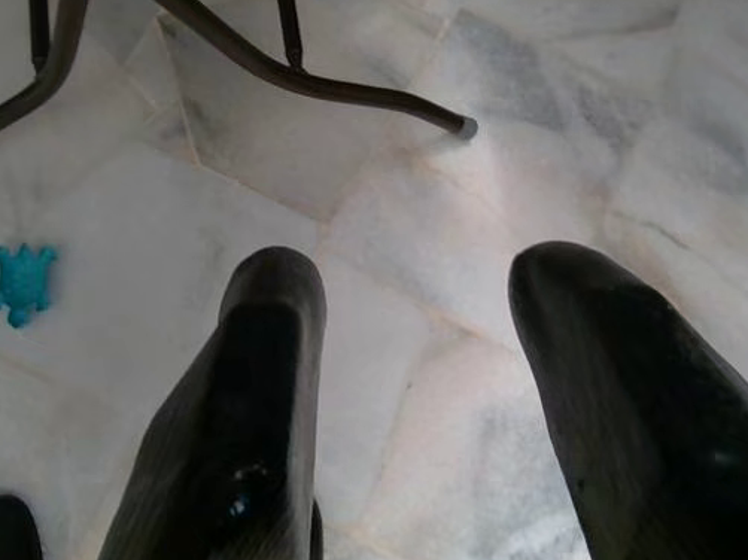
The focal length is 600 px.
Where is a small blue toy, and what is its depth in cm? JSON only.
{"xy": [23, 282], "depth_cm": 64.9}
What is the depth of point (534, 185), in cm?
72.3
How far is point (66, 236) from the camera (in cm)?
68.3
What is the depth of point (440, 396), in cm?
65.7
